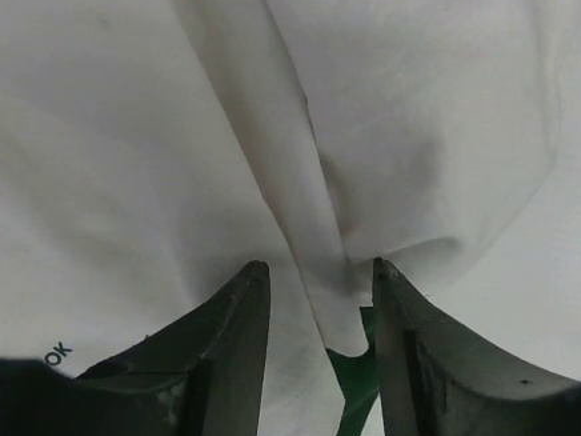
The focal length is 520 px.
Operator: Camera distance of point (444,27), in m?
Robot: 0.124
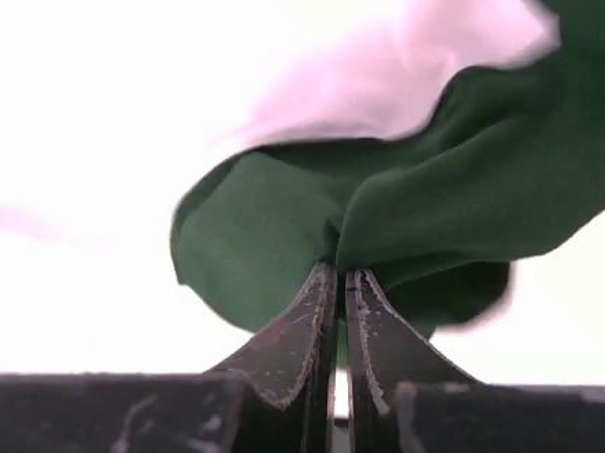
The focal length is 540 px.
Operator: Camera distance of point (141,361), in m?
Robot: 0.449
